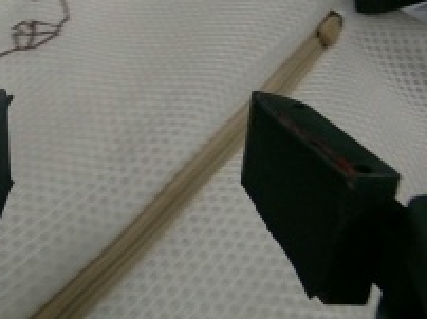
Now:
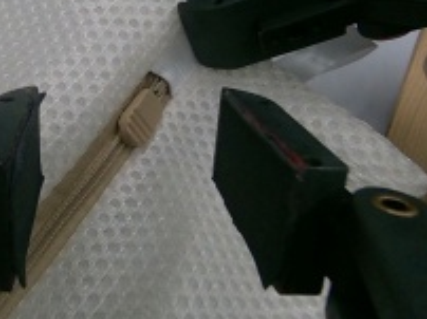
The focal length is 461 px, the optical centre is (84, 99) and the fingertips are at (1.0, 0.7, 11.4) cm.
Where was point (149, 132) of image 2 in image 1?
[334, 41]
